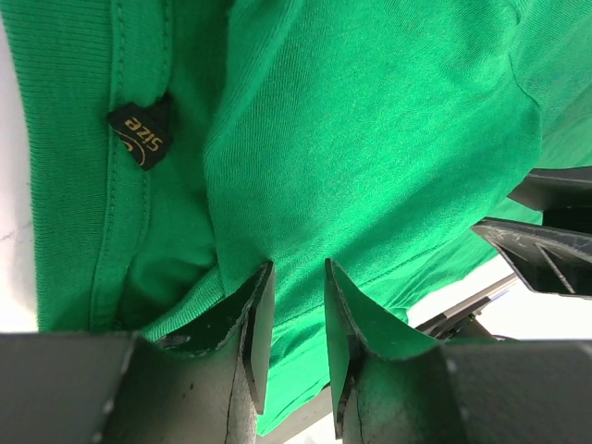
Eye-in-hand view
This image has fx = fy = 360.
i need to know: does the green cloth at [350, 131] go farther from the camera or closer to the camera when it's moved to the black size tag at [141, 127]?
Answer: Closer
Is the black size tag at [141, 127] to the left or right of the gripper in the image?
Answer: Left
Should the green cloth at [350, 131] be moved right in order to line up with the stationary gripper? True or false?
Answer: False
